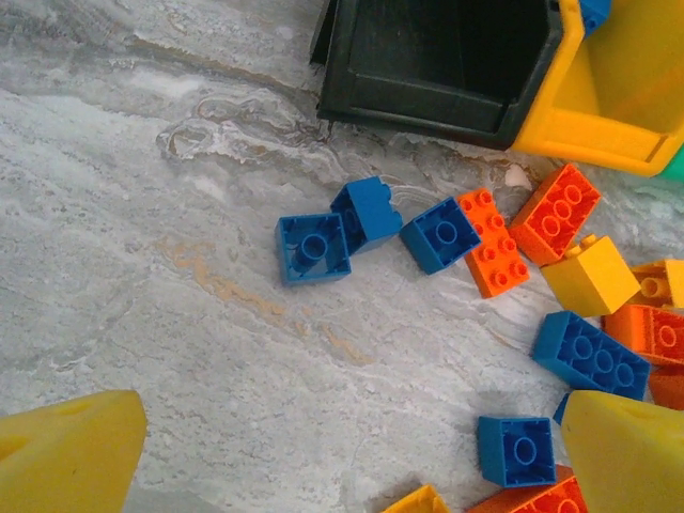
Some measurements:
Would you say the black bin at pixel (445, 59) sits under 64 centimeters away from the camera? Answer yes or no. Yes
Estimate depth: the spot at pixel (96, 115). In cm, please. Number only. 21.3
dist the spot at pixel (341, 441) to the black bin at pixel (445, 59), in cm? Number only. 25.4
